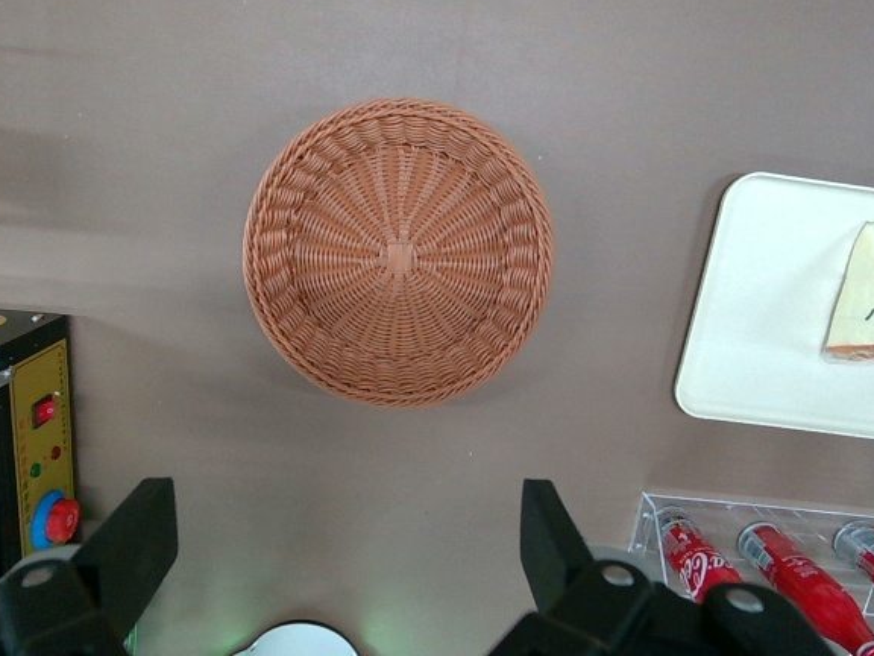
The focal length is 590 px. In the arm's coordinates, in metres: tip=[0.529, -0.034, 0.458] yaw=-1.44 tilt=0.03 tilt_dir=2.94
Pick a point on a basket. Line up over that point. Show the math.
Basket: at (399, 251)
Where the gripper would land: (387, 265)
Gap right in the picture ≈ 0.013 m
Gap up in the picture ≈ 0.013 m
Picture right, in the arm's axes = (cos(yaw), sin(yaw)) = (cos(-1.44), sin(-1.44)) = (0.130, -0.991)
Picture up, in the arm's axes = (-sin(yaw), cos(yaw)) = (0.991, 0.130)
Move = gap right × picture right + gap up × picture up = 0.013 × (0.130, -0.991) + 0.013 × (0.991, 0.130) = (0.015, -0.011) m
Target = tip + move = (0.529, -0.034) + (0.015, -0.011) = (0.544, -0.045) m
Distance to move = √(0.015² + (-0.011)²) = 0.019 m
Already lined up (within 0.02 m)? 0.019 < 0.02, so yes
